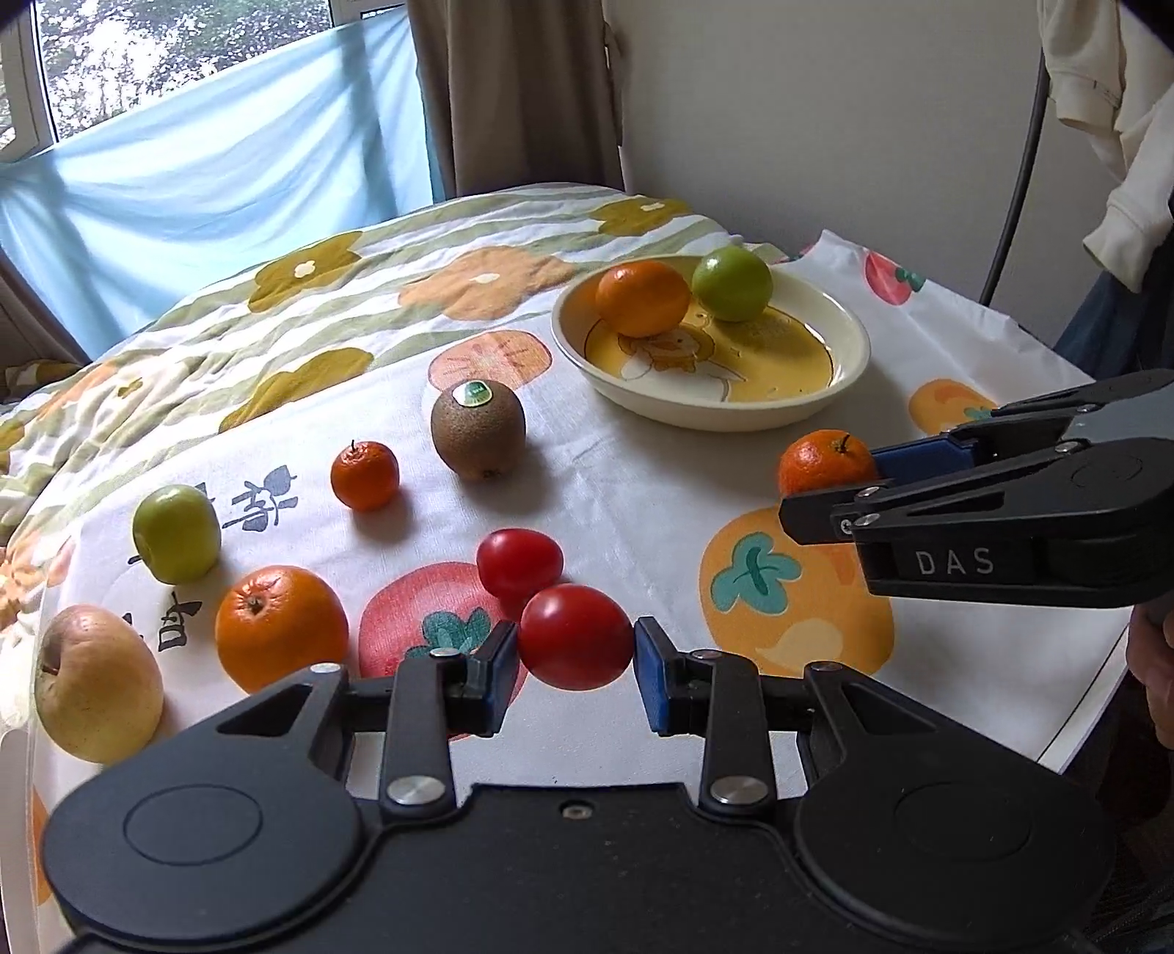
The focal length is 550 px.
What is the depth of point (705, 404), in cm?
25.4
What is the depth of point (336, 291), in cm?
89.8
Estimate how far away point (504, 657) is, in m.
0.12
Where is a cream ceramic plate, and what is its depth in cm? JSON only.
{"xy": [768, 372], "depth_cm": 31.8}
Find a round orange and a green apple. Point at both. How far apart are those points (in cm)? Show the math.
Round orange: at (365, 475), depth ≈ 25.9 cm
Green apple: at (177, 525), depth ≈ 22.6 cm
Difference across the image ≈ 10.3 cm
Depth difference = 25.9 - 22.6 = 3.3 cm
Total distance = √(difference across the image² + depth difference²) = √(10.3² + 3.3²) = 10.8 cm
